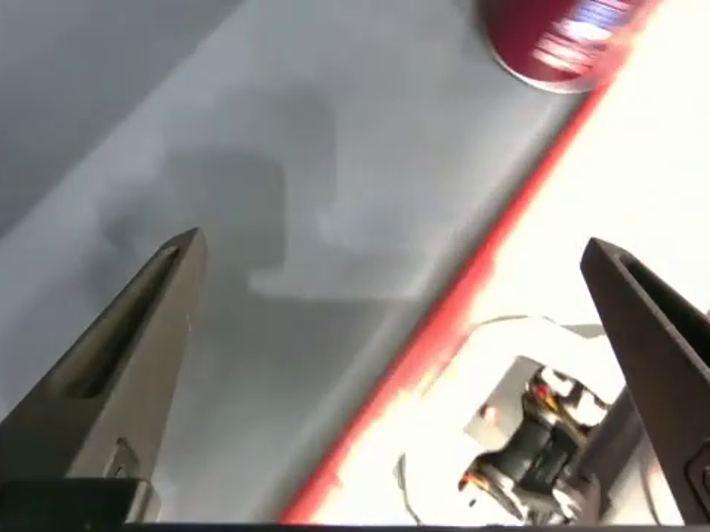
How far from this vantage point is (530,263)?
0.215 m

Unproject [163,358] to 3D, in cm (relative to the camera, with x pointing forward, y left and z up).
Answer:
(9.9, 3.9, -1.9)

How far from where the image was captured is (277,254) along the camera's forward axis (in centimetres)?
19.6

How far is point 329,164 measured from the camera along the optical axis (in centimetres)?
20.6

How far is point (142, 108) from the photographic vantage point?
20.6cm

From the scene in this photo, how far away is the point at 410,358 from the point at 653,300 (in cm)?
10.5

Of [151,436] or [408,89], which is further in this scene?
[408,89]

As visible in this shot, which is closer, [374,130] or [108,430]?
[108,430]

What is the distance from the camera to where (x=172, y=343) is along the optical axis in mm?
104

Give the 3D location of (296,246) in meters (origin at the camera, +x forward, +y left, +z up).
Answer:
(0.197, 0.024, 0.008)

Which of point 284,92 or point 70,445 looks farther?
point 284,92

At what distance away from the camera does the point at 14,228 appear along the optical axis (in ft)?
0.630

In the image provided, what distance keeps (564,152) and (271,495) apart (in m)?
0.188

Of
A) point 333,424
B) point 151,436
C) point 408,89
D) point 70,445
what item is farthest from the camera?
point 408,89

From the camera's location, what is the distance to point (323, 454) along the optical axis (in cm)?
17.9

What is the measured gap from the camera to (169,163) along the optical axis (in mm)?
202

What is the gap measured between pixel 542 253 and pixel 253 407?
14.0 cm

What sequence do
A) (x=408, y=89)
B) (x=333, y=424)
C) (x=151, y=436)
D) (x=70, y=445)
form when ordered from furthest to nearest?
(x=408, y=89) > (x=333, y=424) > (x=151, y=436) > (x=70, y=445)

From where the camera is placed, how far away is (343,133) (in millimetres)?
209

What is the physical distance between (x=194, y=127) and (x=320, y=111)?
53 mm

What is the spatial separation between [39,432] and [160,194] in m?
0.143

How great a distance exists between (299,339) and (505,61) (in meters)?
0.152

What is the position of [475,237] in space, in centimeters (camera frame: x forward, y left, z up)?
(20.3, -5.0, 1.2)
